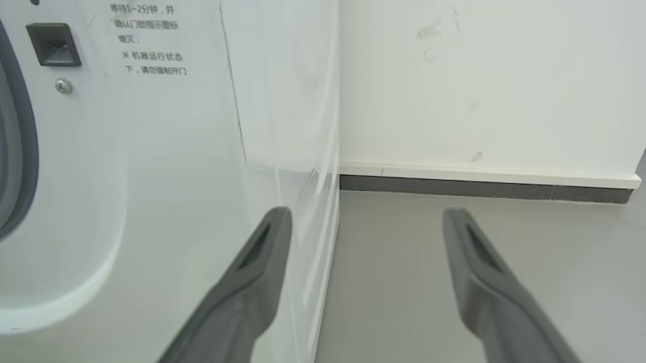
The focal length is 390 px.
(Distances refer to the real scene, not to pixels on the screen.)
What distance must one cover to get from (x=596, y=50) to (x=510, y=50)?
16.1cm

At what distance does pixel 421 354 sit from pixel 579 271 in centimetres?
37.2

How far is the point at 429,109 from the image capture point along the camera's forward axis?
812 millimetres

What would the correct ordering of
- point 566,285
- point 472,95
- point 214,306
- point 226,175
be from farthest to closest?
point 472,95 → point 566,285 → point 226,175 → point 214,306

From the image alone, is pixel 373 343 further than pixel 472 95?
No

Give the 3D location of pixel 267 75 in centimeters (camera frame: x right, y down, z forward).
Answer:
(-3.2, -6.3, 23.6)

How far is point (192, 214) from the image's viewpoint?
9.63 inches

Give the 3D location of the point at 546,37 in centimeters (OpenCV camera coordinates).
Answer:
(42.2, -27.4, 69.7)

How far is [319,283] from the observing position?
0.57 meters

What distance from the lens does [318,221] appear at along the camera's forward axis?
517mm

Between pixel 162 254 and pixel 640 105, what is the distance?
2.961 feet

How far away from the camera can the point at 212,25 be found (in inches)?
7.18

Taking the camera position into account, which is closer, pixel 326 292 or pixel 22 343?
pixel 22 343

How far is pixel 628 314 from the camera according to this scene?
1.964ft

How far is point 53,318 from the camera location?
0.33 m

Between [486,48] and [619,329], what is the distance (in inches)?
21.81

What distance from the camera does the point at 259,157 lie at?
0.792 ft
